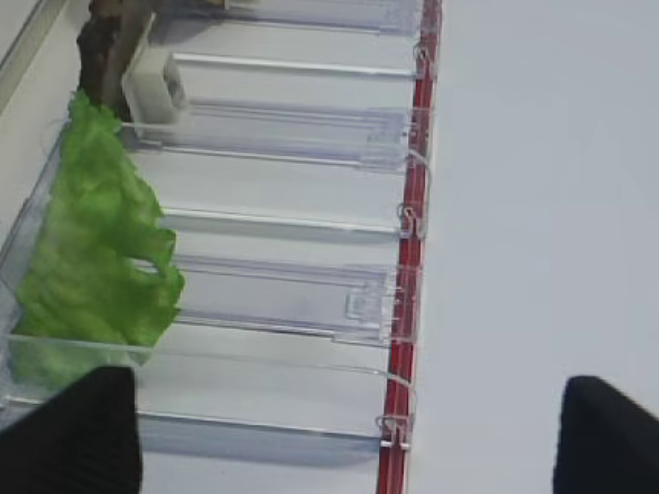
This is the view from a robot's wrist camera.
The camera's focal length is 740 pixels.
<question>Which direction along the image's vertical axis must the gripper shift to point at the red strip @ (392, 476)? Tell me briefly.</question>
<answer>Shift down.</answer>
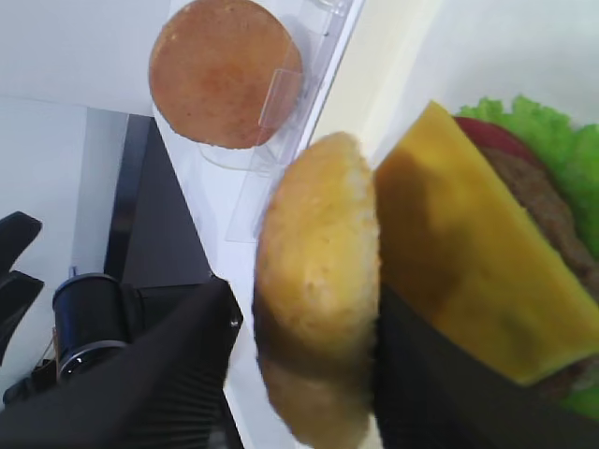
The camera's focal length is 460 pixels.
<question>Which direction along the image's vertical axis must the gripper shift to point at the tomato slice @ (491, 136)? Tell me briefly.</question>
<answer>Shift up.</answer>
